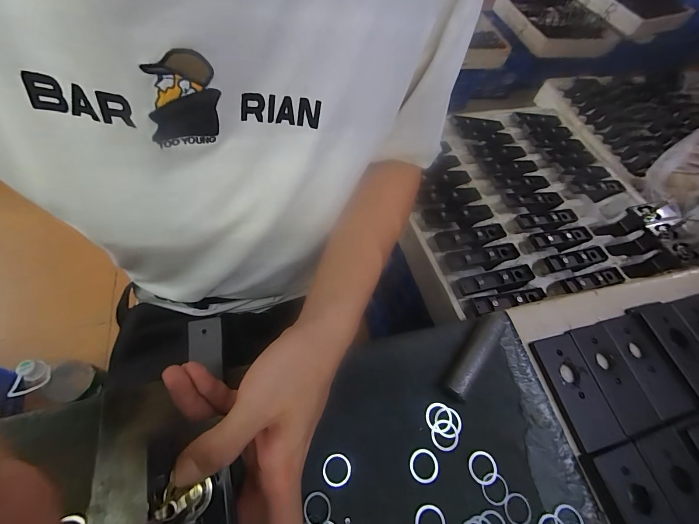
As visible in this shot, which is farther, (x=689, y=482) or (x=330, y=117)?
(x=689, y=482)

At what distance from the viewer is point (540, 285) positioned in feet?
1.840

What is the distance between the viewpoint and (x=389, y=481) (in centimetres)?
27.2

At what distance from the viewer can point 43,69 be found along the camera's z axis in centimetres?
15.8

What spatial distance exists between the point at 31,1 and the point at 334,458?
33.7 centimetres

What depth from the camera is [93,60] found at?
0.154m

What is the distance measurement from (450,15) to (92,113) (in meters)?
0.245

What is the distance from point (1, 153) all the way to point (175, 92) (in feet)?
0.424

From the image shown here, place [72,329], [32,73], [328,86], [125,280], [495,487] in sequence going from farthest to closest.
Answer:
1. [125,280]
2. [72,329]
3. [495,487]
4. [328,86]
5. [32,73]

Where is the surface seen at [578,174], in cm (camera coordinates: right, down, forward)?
(51.9, -19.8, 72.1)

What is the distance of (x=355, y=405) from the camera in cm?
29.5

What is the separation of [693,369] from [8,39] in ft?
1.977

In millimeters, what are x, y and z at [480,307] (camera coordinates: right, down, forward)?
(209, 72, 508)

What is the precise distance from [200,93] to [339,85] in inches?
3.47

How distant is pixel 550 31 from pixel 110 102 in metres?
2.286

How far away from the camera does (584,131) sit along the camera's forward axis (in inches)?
39.62

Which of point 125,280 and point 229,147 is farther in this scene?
point 125,280

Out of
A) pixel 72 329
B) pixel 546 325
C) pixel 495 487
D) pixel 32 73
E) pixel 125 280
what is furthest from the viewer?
pixel 125 280

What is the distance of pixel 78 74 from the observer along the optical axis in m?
0.159

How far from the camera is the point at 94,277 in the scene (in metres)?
1.054

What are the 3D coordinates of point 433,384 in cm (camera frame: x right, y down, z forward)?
(8.3, 12.2, 31.6)

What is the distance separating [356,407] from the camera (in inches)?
11.58

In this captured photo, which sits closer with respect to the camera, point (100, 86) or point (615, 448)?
point (100, 86)
